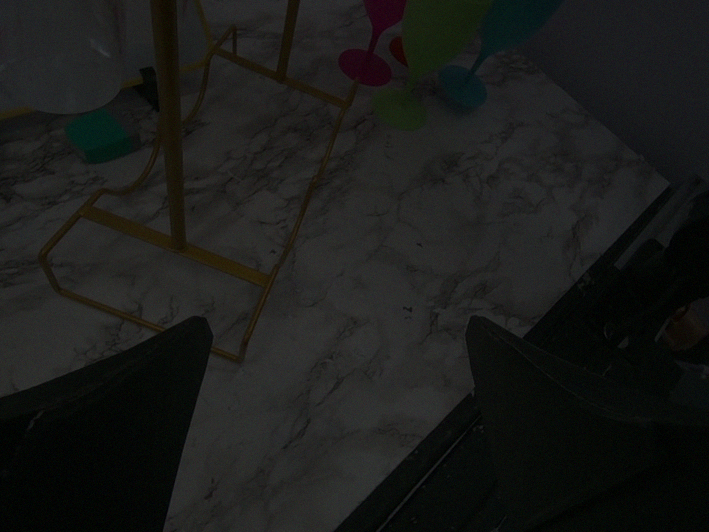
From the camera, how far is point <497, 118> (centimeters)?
61.6 cm

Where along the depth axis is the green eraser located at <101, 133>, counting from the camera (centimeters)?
39.1 cm

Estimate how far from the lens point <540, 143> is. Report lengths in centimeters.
61.4 cm

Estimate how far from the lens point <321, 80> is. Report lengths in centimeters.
54.6 cm

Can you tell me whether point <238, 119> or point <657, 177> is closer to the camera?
point <238, 119>

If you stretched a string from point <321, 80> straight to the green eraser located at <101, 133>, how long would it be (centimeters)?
27.0 cm

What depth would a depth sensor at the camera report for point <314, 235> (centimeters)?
42.5 cm

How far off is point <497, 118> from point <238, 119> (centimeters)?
36.3 cm

